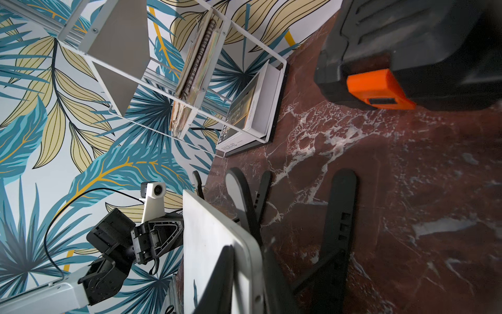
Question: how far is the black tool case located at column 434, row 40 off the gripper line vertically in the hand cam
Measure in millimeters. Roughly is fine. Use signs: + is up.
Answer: 97

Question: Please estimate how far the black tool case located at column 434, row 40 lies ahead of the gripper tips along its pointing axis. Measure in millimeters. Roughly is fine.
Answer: 57

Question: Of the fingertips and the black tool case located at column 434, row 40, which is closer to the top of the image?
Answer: the black tool case located at column 434, row 40

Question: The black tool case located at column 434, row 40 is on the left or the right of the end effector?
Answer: right

